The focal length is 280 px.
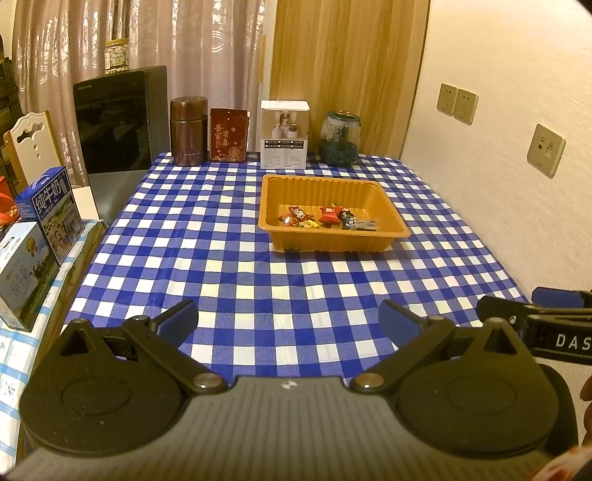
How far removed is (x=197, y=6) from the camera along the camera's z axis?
112.2 centimetres

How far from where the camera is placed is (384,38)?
27.00 inches

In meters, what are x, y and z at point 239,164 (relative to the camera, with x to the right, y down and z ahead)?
(-0.147, -0.203, 0.789)

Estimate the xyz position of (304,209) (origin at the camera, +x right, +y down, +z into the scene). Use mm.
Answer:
(35, -56, 622)

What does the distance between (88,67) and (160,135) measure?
3.418 ft

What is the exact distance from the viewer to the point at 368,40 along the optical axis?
2.260ft

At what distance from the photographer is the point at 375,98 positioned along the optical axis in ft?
2.678

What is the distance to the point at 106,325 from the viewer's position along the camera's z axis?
31.8 centimetres

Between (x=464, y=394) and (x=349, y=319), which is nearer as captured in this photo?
(x=464, y=394)

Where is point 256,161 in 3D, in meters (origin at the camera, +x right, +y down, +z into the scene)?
(-0.100, -0.222, 0.825)

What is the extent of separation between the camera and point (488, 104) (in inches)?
19.91

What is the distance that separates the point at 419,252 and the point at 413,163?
49.3 cm

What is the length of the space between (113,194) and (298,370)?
102.2 centimetres

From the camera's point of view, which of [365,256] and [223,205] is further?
[223,205]

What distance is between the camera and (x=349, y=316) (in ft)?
1.285

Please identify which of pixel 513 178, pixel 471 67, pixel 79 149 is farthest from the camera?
pixel 79 149

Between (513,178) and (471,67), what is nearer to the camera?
(513,178)

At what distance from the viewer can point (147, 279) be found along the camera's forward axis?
40.5cm

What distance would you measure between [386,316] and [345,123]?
729mm

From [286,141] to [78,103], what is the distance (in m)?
0.800

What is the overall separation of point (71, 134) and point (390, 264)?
2.130m

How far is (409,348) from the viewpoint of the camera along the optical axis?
71mm

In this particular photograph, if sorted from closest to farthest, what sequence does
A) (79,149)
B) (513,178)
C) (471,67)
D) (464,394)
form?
(464,394) → (513,178) → (471,67) → (79,149)
